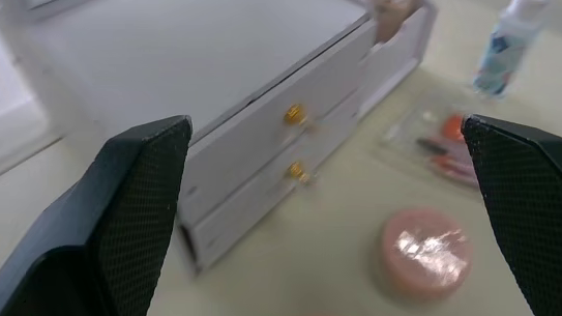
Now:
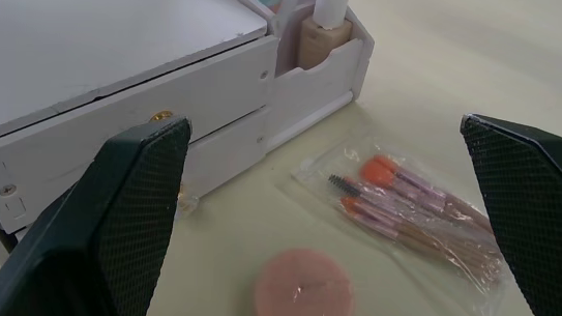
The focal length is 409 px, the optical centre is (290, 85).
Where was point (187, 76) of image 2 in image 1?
[313, 69]
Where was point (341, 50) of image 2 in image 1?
[410, 20]
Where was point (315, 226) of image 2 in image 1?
[415, 186]
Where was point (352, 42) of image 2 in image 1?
[419, 12]
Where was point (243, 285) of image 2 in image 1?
[370, 244]
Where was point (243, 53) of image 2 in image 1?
[351, 41]
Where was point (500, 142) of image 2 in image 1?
on the gripper
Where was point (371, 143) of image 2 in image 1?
[444, 104]
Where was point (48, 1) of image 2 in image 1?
[164, 14]
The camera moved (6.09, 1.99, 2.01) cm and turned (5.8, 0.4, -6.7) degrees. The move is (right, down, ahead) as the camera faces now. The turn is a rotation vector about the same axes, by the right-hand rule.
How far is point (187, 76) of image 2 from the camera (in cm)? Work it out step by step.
Same point in image 1: (313, 69)
Lens distortion: small
Without the rotation = (313, 69) rotated by (-5.8, -0.4, 6.7) degrees = (309, 113)
Shift in x = 309 - 187 = 122 px
Pixels from centre = 309 - 290 = 19 px
Depth = (focal length · move right - pixels from centre · move ahead) / shift = (409 · 6.09 - 19 · 2.01) / 122 = (2490.81 - 38.19) / 122 = 2452.62 / 122 = 20.1 cm
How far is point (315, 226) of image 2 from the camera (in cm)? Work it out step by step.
Same point in image 1: (415, 186)
Lens distortion: small
Without the rotation = (415, 186) rotated by (-5.8, -0.4, 6.7) degrees = (400, 245)
Shift in x = 400 - 315 = 85 px
Pixels from centre = 400 - 290 = 110 px
Depth = (focal length · move right - pixels from centre · move ahead) / shift = (409 · 6.09 - 110 · 2.01) / 85 = (2490.81 - 221.1) / 85 = 2269.71 / 85 = 26.7 cm
